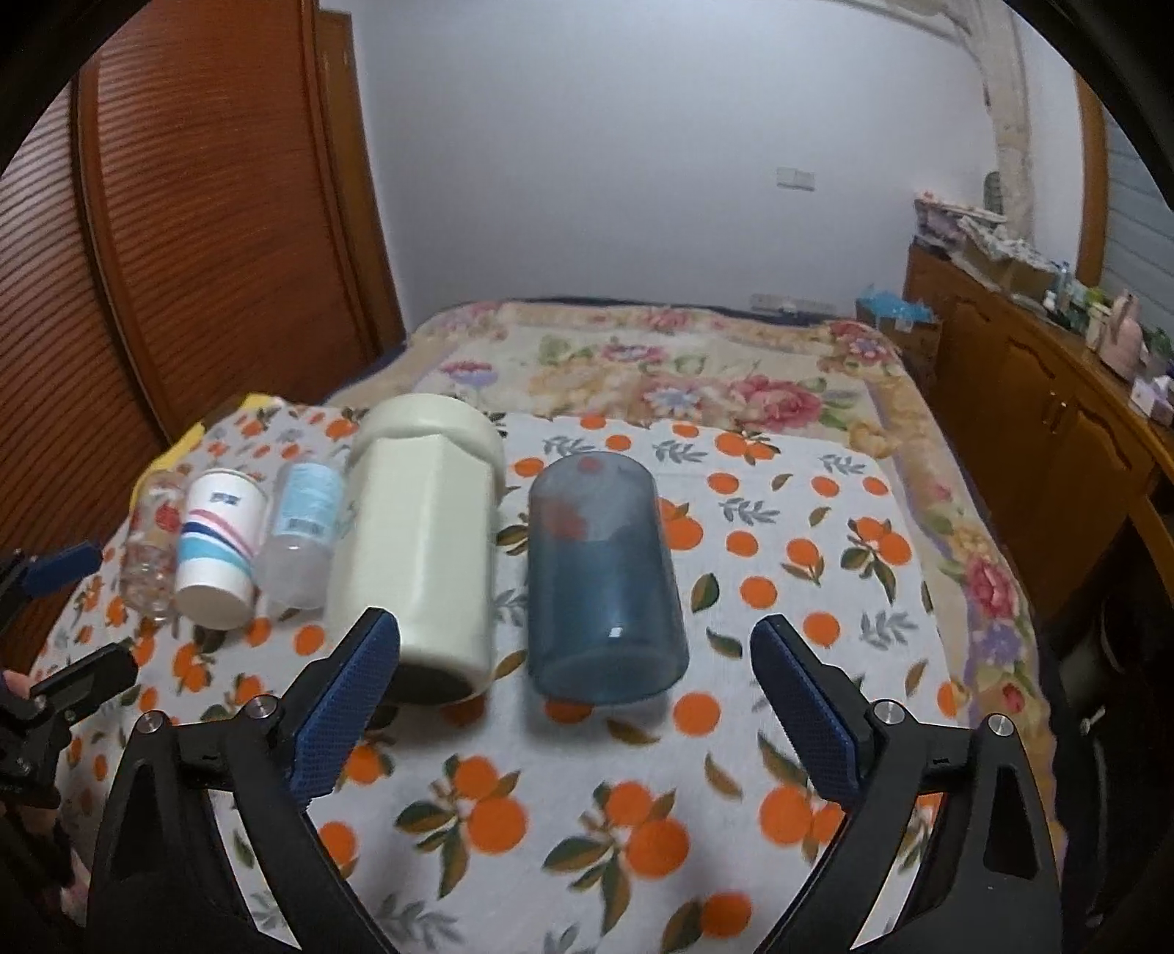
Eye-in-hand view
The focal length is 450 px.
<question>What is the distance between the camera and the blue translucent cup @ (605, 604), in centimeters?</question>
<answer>15.7 cm</answer>
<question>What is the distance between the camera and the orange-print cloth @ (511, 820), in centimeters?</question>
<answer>14.6 cm</answer>
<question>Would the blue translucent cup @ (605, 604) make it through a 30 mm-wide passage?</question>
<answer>No</answer>
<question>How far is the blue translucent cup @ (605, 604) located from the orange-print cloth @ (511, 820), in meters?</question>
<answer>0.101 m</answer>
